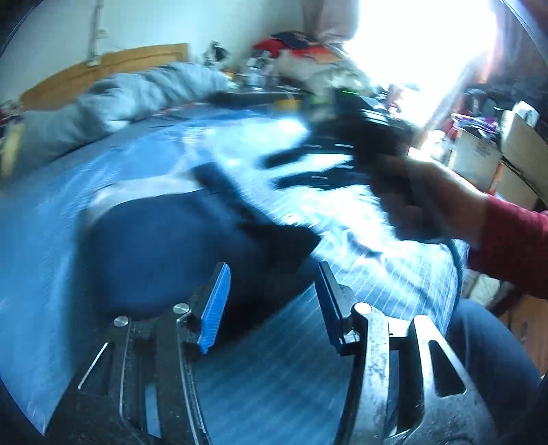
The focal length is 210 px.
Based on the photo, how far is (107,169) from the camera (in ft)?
1.630

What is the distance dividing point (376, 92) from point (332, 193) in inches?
50.55

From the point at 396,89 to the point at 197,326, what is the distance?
1677 mm

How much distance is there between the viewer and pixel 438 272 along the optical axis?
30.3cm

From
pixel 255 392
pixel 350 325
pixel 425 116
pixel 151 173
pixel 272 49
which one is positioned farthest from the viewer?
pixel 272 49

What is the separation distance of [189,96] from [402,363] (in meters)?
1.381

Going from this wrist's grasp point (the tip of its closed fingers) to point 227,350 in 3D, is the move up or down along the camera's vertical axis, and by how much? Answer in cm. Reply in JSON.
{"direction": "down", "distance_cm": 10.4}

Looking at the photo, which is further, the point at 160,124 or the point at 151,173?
the point at 160,124

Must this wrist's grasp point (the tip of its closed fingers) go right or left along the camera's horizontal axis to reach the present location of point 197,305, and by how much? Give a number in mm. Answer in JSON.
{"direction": "left", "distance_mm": 30}

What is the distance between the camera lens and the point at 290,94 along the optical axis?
1293mm

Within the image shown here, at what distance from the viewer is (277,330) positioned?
226 mm

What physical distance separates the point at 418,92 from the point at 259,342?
1.646 metres

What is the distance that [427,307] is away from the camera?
249 mm

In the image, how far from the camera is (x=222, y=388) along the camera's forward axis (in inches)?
6.53

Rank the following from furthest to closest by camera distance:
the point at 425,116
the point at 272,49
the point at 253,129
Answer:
the point at 272,49, the point at 425,116, the point at 253,129

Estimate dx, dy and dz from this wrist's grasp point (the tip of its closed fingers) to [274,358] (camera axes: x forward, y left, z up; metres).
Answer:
(0.069, -0.003, -0.113)

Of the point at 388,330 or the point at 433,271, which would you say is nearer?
the point at 388,330

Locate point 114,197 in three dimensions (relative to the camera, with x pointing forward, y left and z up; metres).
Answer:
(0.325, 0.304, 0.051)

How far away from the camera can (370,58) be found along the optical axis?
43.29 inches

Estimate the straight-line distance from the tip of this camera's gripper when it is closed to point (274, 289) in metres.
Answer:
0.138

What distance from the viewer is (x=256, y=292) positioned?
0.819ft

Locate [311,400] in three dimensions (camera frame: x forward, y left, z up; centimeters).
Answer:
(16.2, -4.2, -18.6)

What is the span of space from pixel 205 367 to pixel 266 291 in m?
0.120

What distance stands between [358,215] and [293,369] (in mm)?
324

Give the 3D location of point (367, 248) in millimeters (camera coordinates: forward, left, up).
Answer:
(346, -168, -42)

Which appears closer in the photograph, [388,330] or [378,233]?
[388,330]

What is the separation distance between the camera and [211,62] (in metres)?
1.300
